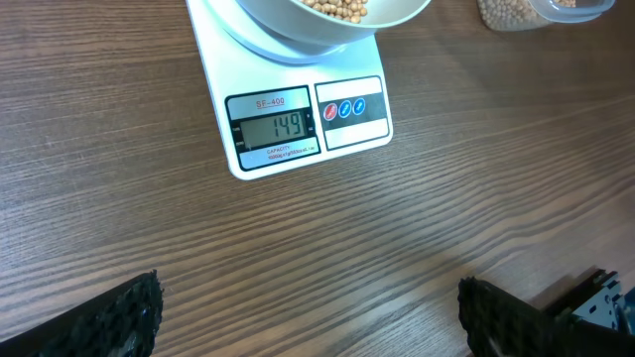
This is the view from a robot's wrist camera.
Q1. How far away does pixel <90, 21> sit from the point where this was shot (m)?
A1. about 0.215 metres

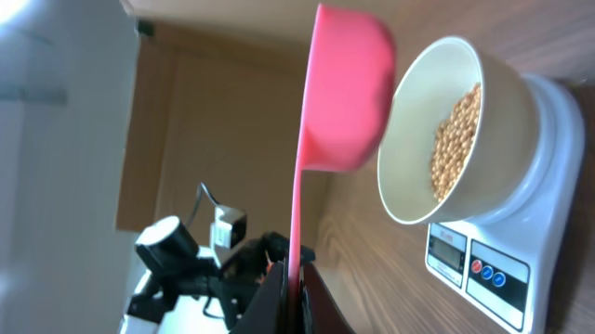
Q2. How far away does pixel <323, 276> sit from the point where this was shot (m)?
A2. about 0.894 metres

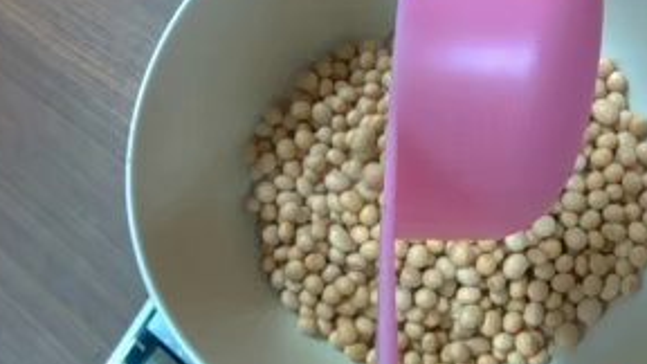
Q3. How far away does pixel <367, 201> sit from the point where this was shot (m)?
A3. about 0.231 metres

